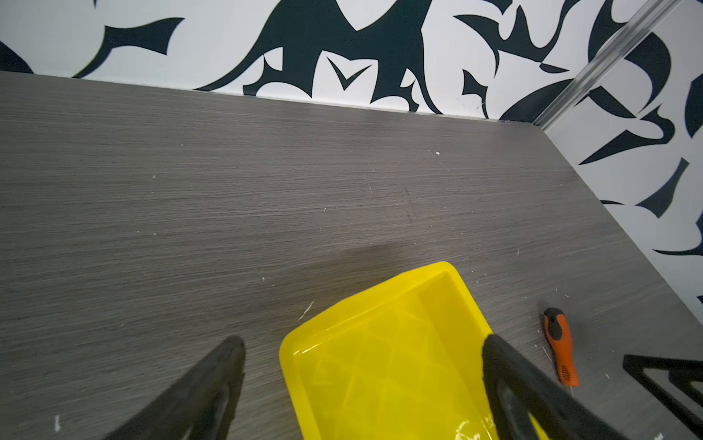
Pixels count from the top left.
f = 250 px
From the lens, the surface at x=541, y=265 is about 41.2 centimetres away.
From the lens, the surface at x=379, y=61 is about 47.5 centimetres away.
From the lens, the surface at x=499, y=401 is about 8.4 centimetres away.
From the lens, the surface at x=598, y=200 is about 59.7 centimetres away.
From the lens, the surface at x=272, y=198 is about 32.9 centimetres away.
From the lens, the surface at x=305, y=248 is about 30.4 centimetres away.
